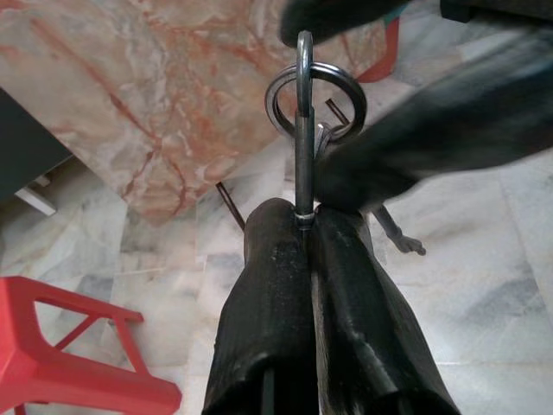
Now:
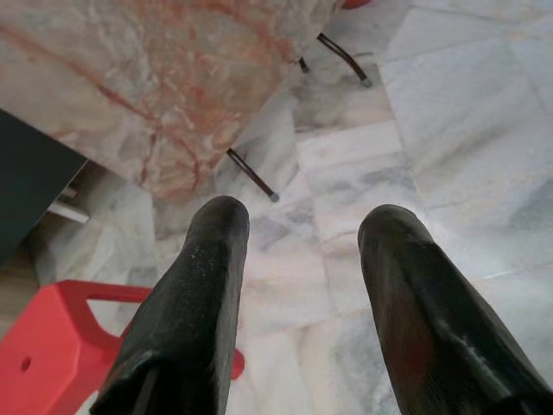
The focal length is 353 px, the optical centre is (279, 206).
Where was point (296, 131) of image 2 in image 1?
[285, 179]
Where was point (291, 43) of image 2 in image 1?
hidden
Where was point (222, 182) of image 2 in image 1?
[203, 211]
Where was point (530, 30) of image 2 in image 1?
hidden
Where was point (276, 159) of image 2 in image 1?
[260, 201]
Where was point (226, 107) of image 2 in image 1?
[226, 143]
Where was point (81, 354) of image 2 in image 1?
[12, 360]
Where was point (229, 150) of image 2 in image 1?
[218, 183]
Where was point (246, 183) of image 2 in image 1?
[226, 217]
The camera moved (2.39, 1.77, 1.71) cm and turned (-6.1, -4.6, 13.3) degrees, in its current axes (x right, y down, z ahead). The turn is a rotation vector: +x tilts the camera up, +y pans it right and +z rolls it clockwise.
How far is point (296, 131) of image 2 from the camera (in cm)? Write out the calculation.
Same point in image 1: (285, 179)
Lens distortion: small
With the camera's turn undone = (285, 179) rotated by (6.1, 4.6, -13.3) degrees = (303, 137)
Shift in x = 303 − 296 = 7 px, too small to triangulate
Depth ≈ 115.9 cm
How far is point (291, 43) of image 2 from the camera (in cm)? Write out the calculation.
Same point in image 1: hidden, so can't triangulate
Depth ≈ 90.4 cm
